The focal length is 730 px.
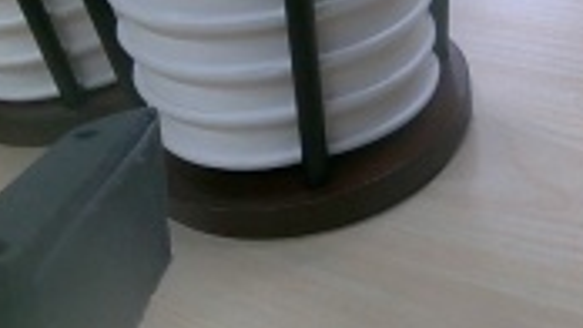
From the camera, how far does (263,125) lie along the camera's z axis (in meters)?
0.18

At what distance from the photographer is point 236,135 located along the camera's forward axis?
0.19 m

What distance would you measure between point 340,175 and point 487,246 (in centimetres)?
4.2

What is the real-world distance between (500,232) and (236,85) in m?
0.07

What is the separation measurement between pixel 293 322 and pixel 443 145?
6.5 cm

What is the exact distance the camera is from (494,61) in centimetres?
24.0

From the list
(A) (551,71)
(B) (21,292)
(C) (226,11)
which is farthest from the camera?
(A) (551,71)

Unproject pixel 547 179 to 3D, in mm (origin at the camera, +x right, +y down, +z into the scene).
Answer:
(69, 4, 191)

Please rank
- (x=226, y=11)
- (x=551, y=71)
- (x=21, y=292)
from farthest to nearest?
(x=551, y=71), (x=226, y=11), (x=21, y=292)

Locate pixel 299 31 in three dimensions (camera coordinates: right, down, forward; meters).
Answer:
(0.002, -0.029, 0.161)

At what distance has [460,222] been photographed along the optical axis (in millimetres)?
185

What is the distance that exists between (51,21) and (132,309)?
0.16m

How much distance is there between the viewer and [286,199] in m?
0.19

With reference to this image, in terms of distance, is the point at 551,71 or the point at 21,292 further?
the point at 551,71

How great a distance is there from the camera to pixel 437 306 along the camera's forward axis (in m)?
0.17

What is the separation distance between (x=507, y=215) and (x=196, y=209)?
82 mm

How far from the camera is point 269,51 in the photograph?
172 millimetres

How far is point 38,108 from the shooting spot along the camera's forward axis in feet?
0.84

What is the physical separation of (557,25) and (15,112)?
191 millimetres

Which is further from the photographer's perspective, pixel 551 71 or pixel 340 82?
pixel 551 71

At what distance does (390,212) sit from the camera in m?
0.19

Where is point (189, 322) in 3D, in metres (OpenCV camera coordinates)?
(-0.023, 0.037, 0.180)

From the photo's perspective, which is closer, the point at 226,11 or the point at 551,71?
the point at 226,11
